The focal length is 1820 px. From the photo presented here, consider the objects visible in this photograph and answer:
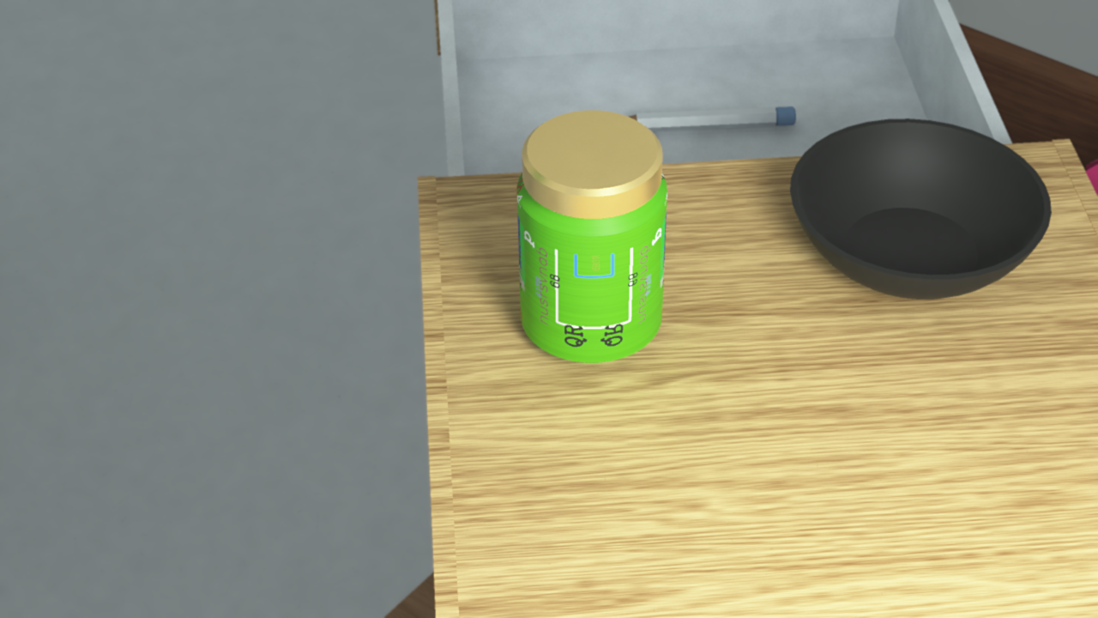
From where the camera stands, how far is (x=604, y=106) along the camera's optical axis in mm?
1064

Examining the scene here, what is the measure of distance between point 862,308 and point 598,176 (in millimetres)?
152

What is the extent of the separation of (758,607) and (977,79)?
0.403 m

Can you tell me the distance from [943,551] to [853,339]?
0.120 metres

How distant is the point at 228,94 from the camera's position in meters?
3.162

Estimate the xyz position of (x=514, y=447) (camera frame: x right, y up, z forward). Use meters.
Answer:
(-0.014, -0.056, 0.732)

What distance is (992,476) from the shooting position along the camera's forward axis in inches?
28.25

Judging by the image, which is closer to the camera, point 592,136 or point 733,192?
point 592,136

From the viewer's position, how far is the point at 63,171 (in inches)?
118.34

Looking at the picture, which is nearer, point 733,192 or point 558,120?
point 558,120

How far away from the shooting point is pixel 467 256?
2.694ft

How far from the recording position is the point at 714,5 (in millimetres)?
1090

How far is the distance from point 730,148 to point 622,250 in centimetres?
32.7

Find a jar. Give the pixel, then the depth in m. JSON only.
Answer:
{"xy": [592, 236], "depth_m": 0.714}

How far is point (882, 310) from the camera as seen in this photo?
0.791 meters

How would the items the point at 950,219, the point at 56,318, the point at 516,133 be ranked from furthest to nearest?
the point at 56,318 > the point at 516,133 > the point at 950,219

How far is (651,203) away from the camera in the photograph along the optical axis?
72.4 centimetres

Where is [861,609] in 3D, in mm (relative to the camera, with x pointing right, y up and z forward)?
(115, -111, 669)
